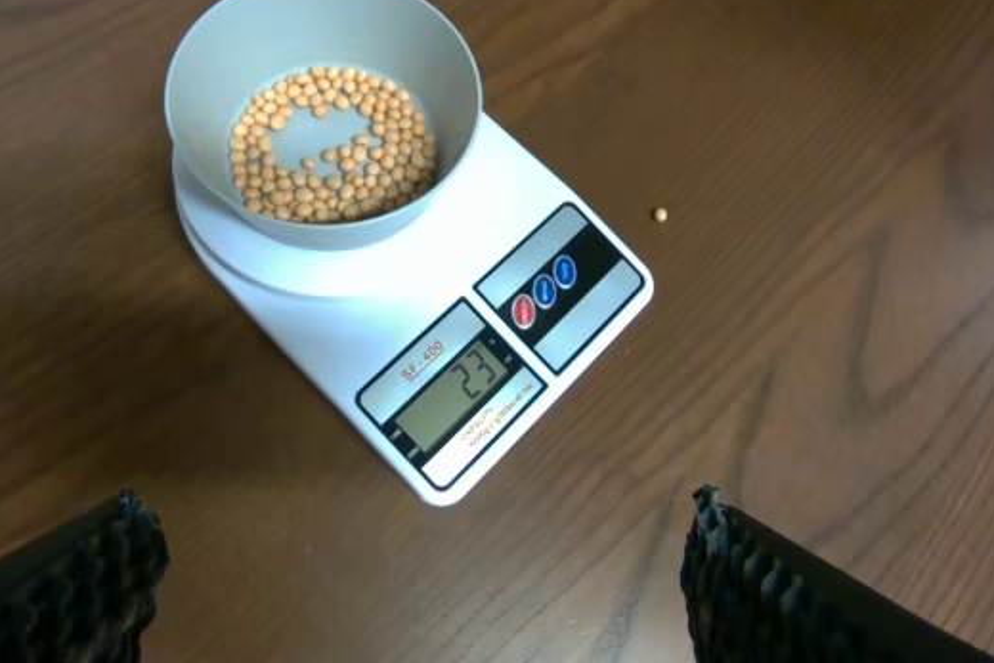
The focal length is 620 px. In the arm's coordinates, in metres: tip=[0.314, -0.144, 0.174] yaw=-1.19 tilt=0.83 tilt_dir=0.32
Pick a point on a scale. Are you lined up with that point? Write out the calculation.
Scale: at (367, 310)
Spot straight below the gripper: (396, 551)
Error right in the picture ≈ -0.016 m
Error up in the picture ≈ 0.098 m
Picture right, in the arm's axes = (cos(yaw), sin(yaw)) = (cos(-1.19), sin(-1.19)) = (0.372, -0.928)
Picture up, in the arm's axes = (-sin(yaw), cos(yaw)) = (0.928, 0.372)
Move = error right × picture right + error up × picture up = -0.016 × (0.372, -0.928) + 0.098 × (0.928, 0.372) = (0.085, 0.051) m
Target = tip + move = (0.314, -0.144) + (0.085, 0.051) = (0.399, -0.093) m
Length of the move = √(0.085² + 0.051²) = 0.099 m
Lined up (within 0.02 m)? 0.099 ≥ 0.02, so no
